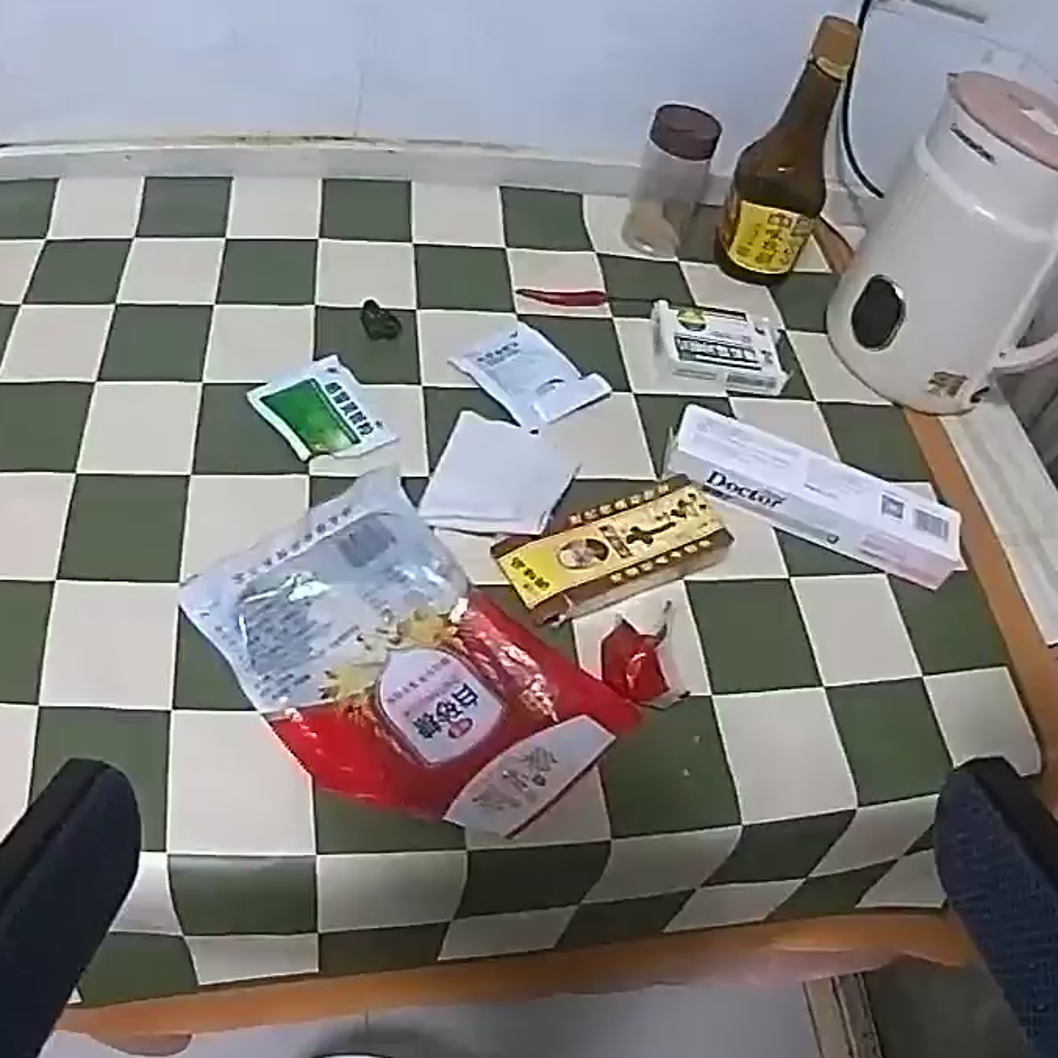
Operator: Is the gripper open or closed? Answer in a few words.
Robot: Wide open
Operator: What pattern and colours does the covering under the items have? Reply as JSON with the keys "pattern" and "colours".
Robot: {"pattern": "checkered", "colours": ["green", "white"]}
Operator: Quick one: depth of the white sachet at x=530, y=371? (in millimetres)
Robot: 662 millimetres
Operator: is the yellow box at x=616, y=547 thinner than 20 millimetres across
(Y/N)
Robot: N
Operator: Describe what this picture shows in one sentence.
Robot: A gripper's two dark jaws frame a table with a checkered cover, on which are a red and clear plastic bag, several boxes and packets, a red chilli, a brown glass bottle, a jar and a white jug-like appliance with a pink lid.
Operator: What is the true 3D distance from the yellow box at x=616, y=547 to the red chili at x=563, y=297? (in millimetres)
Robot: 245 millimetres
